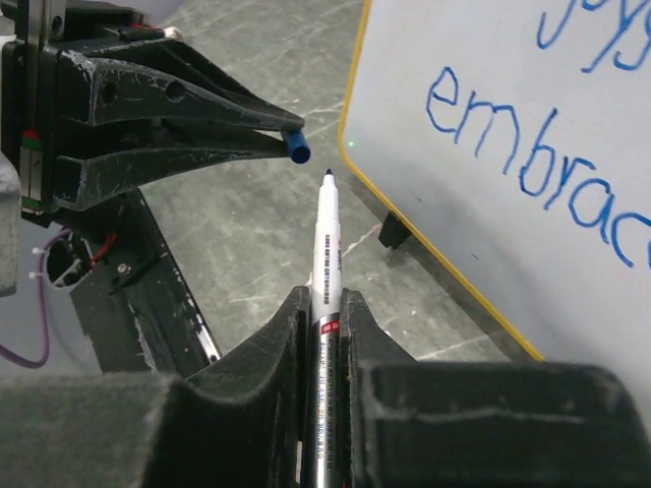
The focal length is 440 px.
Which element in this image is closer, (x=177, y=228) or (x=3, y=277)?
(x=3, y=277)

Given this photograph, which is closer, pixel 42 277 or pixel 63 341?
pixel 63 341

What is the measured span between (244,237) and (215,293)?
0.205ft

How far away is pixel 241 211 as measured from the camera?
46.8 cm

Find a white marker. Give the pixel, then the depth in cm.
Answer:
(326, 249), 15.6 cm

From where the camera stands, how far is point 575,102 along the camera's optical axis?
217 millimetres

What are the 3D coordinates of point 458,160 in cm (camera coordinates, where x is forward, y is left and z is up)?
(29.4, -9.0, 5.7)

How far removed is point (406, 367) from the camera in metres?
0.04

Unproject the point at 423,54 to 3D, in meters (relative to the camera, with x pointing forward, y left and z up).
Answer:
(0.291, -0.066, 0.127)

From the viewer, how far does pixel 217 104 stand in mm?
198

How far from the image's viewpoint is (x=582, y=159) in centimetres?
22.3

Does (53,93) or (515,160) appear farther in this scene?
(515,160)

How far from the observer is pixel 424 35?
285 mm

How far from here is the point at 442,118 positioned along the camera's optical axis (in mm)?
294

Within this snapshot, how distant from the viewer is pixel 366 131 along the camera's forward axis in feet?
1.21

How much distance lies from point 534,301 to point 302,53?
395 millimetres

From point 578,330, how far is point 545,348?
0.100 feet

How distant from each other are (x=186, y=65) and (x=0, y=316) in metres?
0.49
